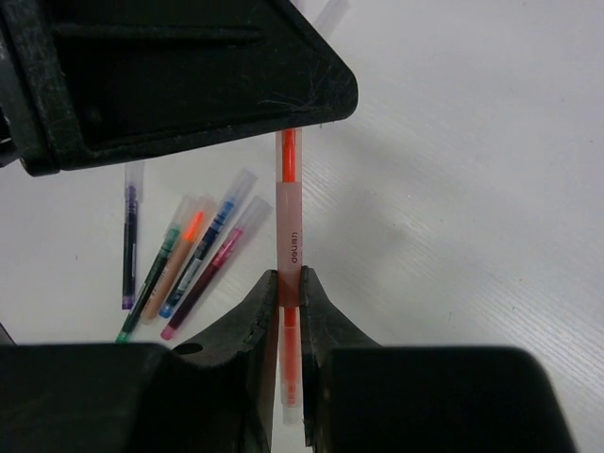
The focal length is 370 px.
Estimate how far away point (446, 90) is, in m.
0.27
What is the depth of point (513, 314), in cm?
23.5
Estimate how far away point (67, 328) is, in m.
0.34
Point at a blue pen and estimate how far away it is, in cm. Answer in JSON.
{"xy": [242, 186], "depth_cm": 31.0}
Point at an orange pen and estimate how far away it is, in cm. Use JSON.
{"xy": [288, 139], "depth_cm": 13.8}
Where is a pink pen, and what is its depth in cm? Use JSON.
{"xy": [257, 211], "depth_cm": 30.2}
